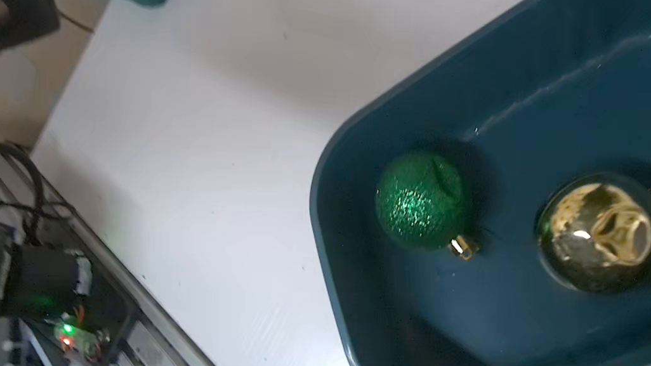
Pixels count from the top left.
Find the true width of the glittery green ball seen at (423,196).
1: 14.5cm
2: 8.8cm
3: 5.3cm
3
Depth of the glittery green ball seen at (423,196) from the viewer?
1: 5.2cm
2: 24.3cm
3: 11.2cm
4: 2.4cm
2
